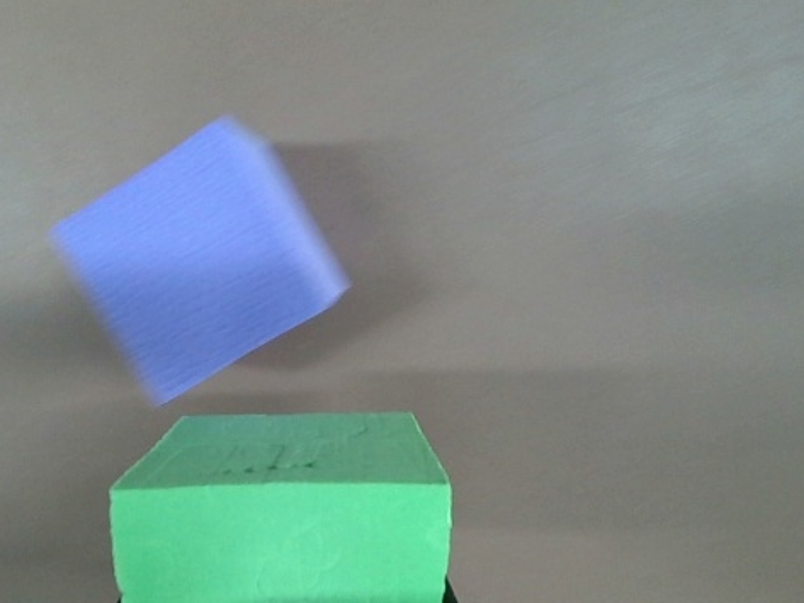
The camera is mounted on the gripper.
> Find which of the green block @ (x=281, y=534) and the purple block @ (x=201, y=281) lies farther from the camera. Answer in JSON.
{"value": "purple block"}
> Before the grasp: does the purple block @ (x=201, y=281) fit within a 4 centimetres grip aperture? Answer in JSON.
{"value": false}
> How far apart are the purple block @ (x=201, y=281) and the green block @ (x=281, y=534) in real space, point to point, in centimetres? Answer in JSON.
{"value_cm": 9.2}
